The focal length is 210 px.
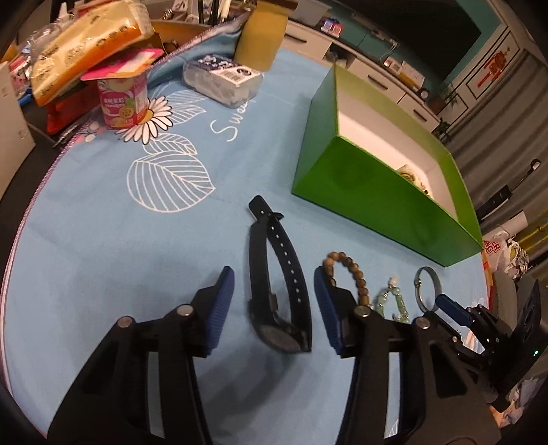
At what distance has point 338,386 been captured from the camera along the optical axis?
0.119 metres

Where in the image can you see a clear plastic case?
[223,80]

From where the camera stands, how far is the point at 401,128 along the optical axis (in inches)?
11.11

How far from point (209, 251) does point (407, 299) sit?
20.4 cm

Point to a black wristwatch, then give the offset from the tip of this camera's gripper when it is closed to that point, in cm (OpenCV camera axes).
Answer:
[279,337], offset (0.4, 3.6, -2.2)

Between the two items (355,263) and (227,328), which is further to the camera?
(355,263)

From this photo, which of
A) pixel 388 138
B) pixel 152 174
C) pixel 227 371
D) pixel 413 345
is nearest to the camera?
pixel 413 345

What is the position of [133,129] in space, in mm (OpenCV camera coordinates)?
(-133, -83, 154)

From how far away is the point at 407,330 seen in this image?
6.6 centimetres

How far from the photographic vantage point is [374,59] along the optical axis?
52.65 inches

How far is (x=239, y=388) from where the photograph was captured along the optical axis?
0.331 ft

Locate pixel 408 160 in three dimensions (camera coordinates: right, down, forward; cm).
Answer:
(25.2, -10.7, 32.5)

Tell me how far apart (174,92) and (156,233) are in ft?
0.565

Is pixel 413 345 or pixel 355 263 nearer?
pixel 413 345

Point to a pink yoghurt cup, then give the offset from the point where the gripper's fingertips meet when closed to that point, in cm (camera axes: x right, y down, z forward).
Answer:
(123, 99), offset (-13.0, -13.7, -0.4)

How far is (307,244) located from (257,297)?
66mm

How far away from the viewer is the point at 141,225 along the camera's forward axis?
0.126 m

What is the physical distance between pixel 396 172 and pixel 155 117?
22.1 centimetres

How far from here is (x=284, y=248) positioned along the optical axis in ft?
0.483

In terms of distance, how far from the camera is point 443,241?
0.607ft

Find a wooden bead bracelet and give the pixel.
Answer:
[356,270]
